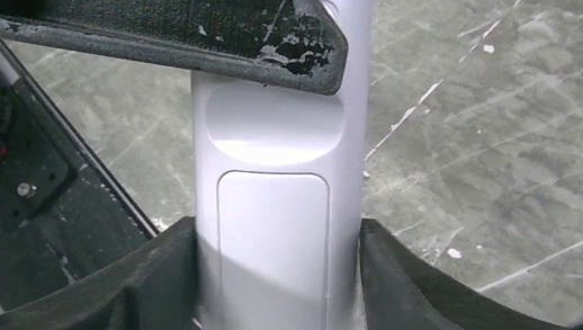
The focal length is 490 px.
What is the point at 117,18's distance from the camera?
0.101m

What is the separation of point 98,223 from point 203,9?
307 mm

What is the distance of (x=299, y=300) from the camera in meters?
0.128

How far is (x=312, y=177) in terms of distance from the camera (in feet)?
0.395

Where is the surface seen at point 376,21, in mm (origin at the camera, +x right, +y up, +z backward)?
(63, 105, -359)

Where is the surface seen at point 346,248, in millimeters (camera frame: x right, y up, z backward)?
(14, -22, -128)

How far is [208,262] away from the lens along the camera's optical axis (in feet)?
0.429

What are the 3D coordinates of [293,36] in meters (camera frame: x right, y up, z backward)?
(0.000, 0.026, -0.100)

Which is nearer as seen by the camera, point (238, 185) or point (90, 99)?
point (238, 185)

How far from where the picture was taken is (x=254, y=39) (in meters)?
0.101

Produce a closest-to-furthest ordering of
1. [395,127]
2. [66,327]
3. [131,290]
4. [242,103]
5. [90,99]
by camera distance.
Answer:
1. [66,327]
2. [131,290]
3. [242,103]
4. [395,127]
5. [90,99]

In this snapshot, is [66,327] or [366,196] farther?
[366,196]

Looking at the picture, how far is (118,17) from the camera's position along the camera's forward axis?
10.1 cm

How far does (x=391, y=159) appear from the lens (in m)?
0.330

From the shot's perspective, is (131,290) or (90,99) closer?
(131,290)

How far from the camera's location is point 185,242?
0.127 m

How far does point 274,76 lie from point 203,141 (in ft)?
0.097

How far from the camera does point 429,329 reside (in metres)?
0.070

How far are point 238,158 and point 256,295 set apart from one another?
0.037m

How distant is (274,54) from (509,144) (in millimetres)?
256

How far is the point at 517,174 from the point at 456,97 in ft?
0.211

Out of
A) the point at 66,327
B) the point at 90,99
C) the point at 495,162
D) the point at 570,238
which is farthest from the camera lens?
the point at 90,99

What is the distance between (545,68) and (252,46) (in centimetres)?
28.4
